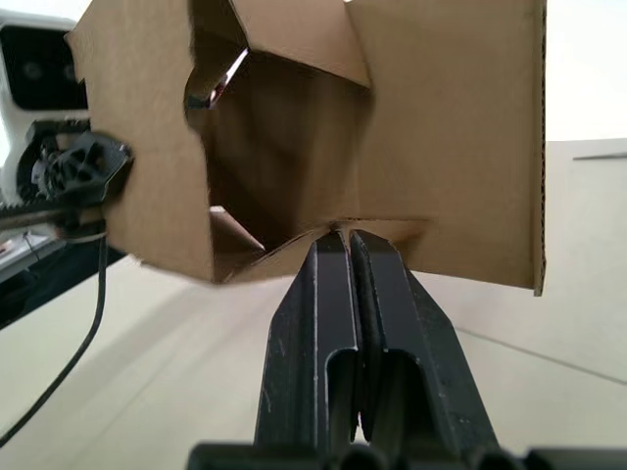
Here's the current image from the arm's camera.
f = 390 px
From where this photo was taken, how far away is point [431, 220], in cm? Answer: 11.1 cm
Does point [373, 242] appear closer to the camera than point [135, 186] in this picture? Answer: yes
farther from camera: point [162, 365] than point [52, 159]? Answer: yes
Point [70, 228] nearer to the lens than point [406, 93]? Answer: no
